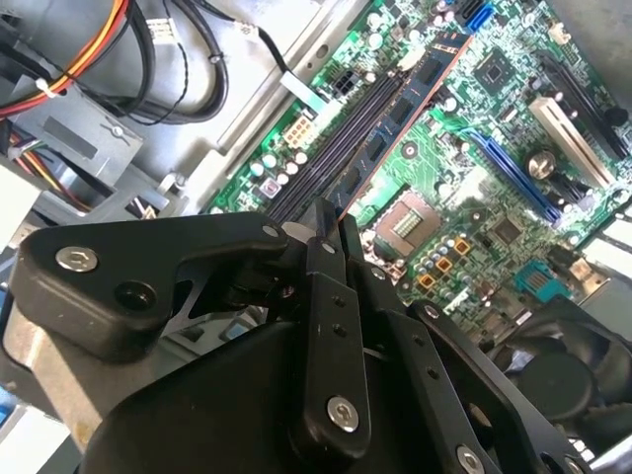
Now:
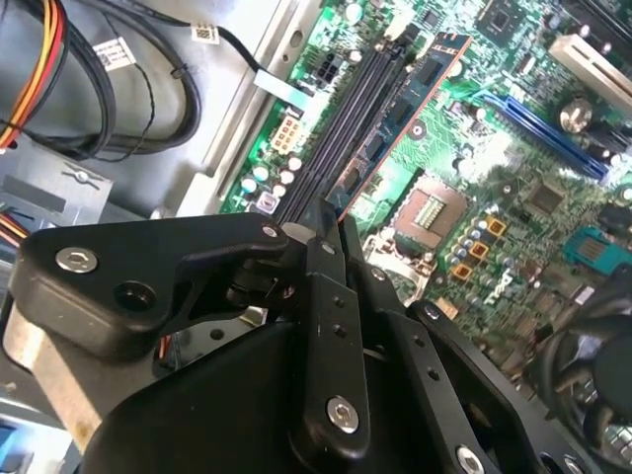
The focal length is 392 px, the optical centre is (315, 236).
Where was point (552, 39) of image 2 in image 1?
[533, 97]
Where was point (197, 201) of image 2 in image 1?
[206, 175]
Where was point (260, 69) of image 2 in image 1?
[287, 70]
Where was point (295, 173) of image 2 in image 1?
[300, 166]
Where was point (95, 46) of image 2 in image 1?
[146, 21]
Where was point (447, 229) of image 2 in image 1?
[420, 241]
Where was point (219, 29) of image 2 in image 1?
[259, 29]
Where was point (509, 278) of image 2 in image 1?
[465, 295]
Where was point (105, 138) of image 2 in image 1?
[139, 103]
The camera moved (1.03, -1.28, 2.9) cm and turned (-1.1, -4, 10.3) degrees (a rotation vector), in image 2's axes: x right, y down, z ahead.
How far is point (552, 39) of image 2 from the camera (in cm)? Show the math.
Same point in image 1: (533, 97)
Lens distortion: small
With the camera's turn undone = (533, 97) rotated by (1.1, 4, -10.3) degrees = (541, 41)
Disparity in x = 541 − 552 = -11 px
Pixels from centre = 541 − 315 = 226 px
Depth = (focal length × move right − pixels from centre × move ahead) ÷ disparity = (392 × 1.03 − 226 × 2.9) ÷ (-11) = (403.76 − 655.4) ÷ (-11) = -251.64 ÷ (-11) = 22.9 cm
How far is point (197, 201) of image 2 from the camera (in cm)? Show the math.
Same point in image 1: (206, 175)
Lens distortion: small
With the camera's turn undone = (206, 175) rotated by (1.1, 4, -10.3) degrees = (225, 186)
Disparity in x = 225 − 197 = 28 px
Pixels from centre = 225 − 315 = -90 px
Depth = (focal length × move right − pixels from centre × move ahead) ÷ disparity = (392 × 1.03 − (-90) × 2.9) ÷ 28 = (403.76 − (-261)) ÷ 28 = 664.76 ÷ 28 = 23.7 cm
